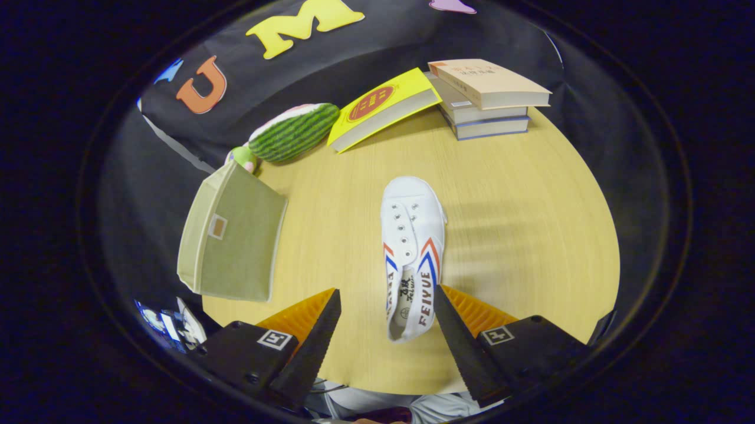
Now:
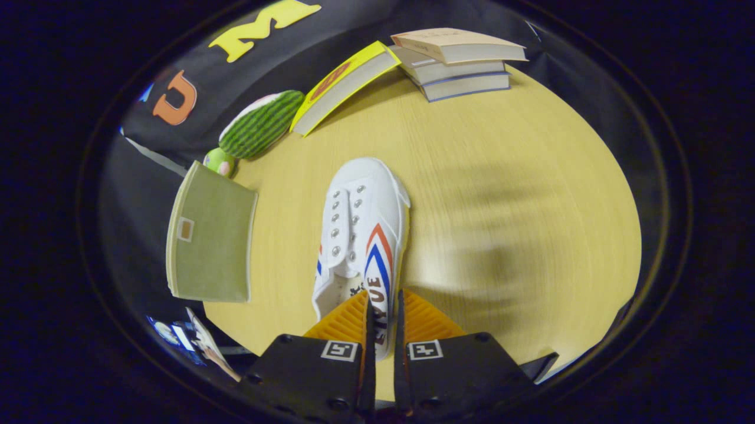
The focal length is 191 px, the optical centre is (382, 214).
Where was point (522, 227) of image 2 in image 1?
[519, 248]
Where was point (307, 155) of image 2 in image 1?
[344, 172]
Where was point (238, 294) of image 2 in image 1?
[260, 294]
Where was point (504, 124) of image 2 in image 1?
[516, 167]
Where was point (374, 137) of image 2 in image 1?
[410, 166]
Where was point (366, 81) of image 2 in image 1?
[408, 113]
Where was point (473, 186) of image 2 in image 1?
[487, 217]
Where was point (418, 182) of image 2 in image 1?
[446, 210]
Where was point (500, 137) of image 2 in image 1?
[511, 178]
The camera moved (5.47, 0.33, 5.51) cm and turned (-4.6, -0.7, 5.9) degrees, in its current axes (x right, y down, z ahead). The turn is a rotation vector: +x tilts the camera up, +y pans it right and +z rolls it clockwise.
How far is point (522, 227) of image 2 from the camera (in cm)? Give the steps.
Match in image 1: (519, 248)
Lens distortion: too large to triangulate
Estimated depth ≈ 15.0 cm
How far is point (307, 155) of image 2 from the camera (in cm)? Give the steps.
Match in image 1: (344, 172)
Lens distortion: too large to triangulate
Estimated depth ≈ 32.9 cm
